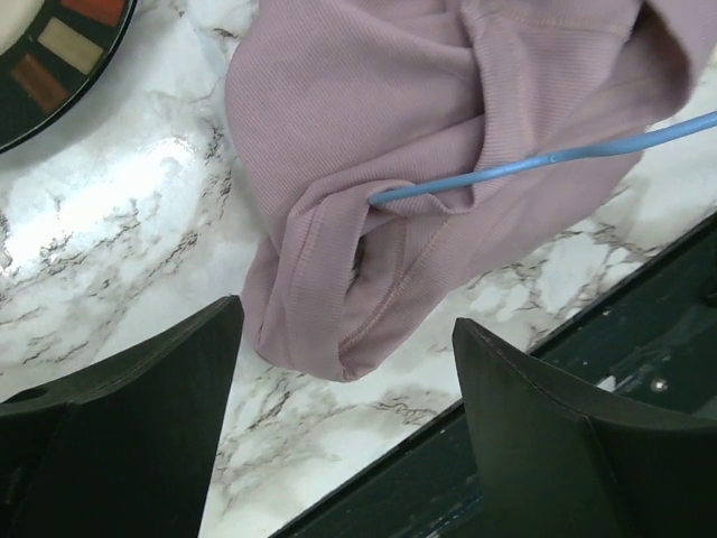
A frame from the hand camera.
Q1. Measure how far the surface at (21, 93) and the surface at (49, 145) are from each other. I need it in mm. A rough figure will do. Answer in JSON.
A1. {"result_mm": 29}

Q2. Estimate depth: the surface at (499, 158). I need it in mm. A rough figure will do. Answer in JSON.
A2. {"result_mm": 178}

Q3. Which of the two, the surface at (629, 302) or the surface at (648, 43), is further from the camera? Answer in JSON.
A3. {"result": "surface at (629, 302)"}

